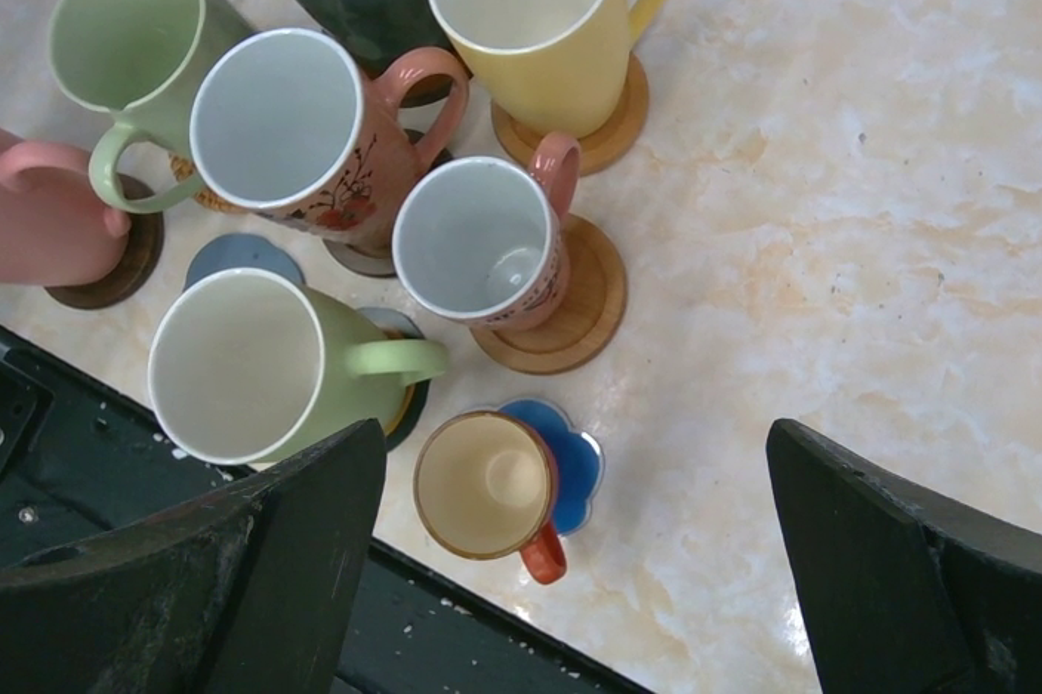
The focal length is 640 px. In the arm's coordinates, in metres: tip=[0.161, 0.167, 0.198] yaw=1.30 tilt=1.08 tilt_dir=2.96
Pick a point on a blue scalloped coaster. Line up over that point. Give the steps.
Blue scalloped coaster: at (576, 450)
Going straight down, the gripper lands at: (642, 454)
Offset right in the picture ≈ -0.034 m
Offset up in the picture ≈ 0.003 m
Picture right, in the arm's axes = (cos(yaw), sin(yaw)) = (cos(1.30), sin(1.30)) = (0.267, 0.964)
Picture up, in the arm's axes = (-sin(yaw), cos(yaw)) = (-0.964, 0.267)
Move = offset right × picture right + offset up × picture up = -0.034 × (0.267, 0.964) + 0.003 × (-0.964, 0.267) = (-0.012, -0.032) m
Goal = tip + move = (0.161, 0.167) + (-0.012, -0.032) = (0.149, 0.135) m
Length of the move = √((-0.012)² + (-0.032)²) = 0.034 m
Lined up to begin with (within 0.02 m)? 0.034 ≥ 0.02, so no
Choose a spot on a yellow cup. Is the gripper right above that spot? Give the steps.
Yellow cup: at (542, 64)
Going straight down, the gripper lands at: (642, 454)
Offset right in the picture ≈ -0.030 m
Offset up in the picture ≈ 0.156 m
Picture right, in the arm's axes = (cos(yaw), sin(yaw)) = (cos(1.30), sin(1.30)) = (0.267, 0.964)
Picture up, in the arm's axes = (-sin(yaw), cos(yaw)) = (-0.964, 0.267)
Move = offset right × picture right + offset up × picture up = -0.030 × (0.267, 0.964) + 0.156 × (-0.964, 0.267) = (-0.158, 0.013) m
Goal = tip + move = (0.161, 0.167) + (-0.158, 0.013) = (0.003, 0.180) m
Length of the move = √((-0.158)² + 0.013²) = 0.159 m
Lined up (within 0.02 m)? 0.159 ≥ 0.02, so no
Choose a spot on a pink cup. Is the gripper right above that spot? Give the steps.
Pink cup: at (45, 234)
Going straight down, the gripper lands at: (642, 454)
Offset right in the picture ≈ -0.311 m
Offset up in the picture ≈ 0.115 m
Picture right, in the arm's axes = (cos(yaw), sin(yaw)) = (cos(1.30), sin(1.30)) = (0.267, 0.964)
Picture up, in the arm's axes = (-sin(yaw), cos(yaw)) = (-0.964, 0.267)
Move = offset right × picture right + offset up × picture up = -0.311 × (0.267, 0.964) + 0.115 × (-0.964, 0.267) = (-0.194, -0.269) m
Goal = tip + move = (0.161, 0.167) + (-0.194, -0.269) = (-0.033, -0.102) m
Length of the move = √((-0.194)² + (-0.269)²) = 0.332 m
Lined up (within 0.02 m)? 0.332 ≥ 0.02, so no
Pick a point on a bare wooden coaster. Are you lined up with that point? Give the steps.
Bare wooden coaster: at (96, 295)
Going straight down, the gripper lands at: (642, 454)
Offset right in the picture ≈ -0.335 m
Offset up in the picture ≈ 0.098 m
Picture right, in the arm's axes = (cos(yaw), sin(yaw)) = (cos(1.30), sin(1.30)) = (0.267, 0.964)
Picture up, in the arm's axes = (-sin(yaw), cos(yaw)) = (-0.964, 0.267)
Move = offset right × picture right + offset up × picture up = -0.335 × (0.267, 0.964) + 0.098 × (-0.964, 0.267) = (-0.184, -0.297) m
Goal = tip + move = (0.161, 0.167) + (-0.184, -0.297) = (-0.023, -0.130) m
Length of the move = √((-0.184)² + (-0.297)²) = 0.349 m
Lined up (within 0.02 m)? 0.349 ≥ 0.02, so no
